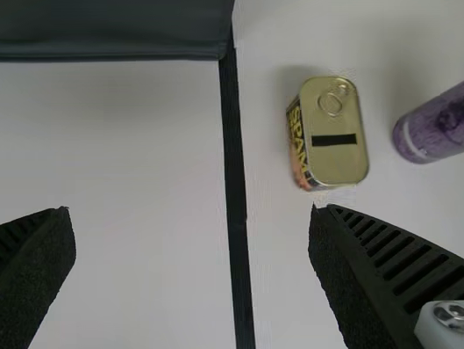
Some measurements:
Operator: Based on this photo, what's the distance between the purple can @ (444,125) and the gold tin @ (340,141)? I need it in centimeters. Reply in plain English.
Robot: Somewhere around 8.7 centimetres.
